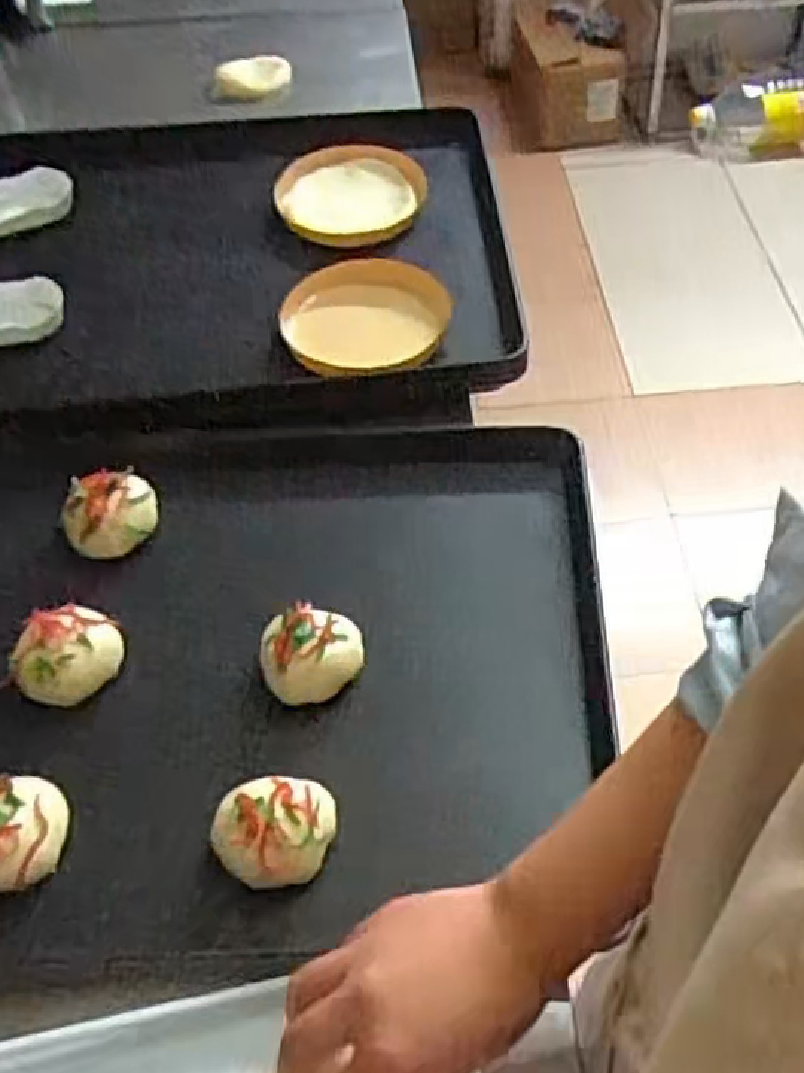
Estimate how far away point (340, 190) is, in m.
0.994
